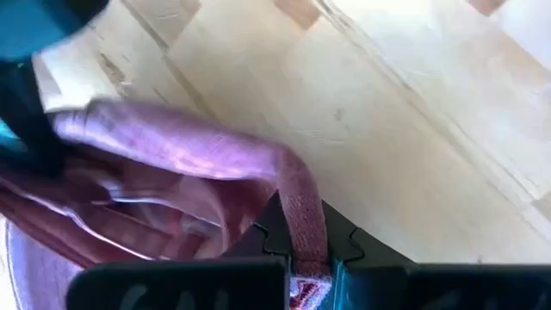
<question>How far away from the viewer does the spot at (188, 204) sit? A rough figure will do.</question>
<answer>14 centimeters</answer>
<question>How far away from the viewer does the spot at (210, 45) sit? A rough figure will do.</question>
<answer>16 centimeters</answer>
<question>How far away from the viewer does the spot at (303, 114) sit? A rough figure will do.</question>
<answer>14 centimeters</answer>
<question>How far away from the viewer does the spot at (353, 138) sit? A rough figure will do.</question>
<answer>13 centimeters</answer>
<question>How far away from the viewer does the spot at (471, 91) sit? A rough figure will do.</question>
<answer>11 centimeters</answer>
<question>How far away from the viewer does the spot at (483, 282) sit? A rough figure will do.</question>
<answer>4 centimeters</answer>
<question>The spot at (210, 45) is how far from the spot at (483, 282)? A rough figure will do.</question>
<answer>16 centimeters</answer>
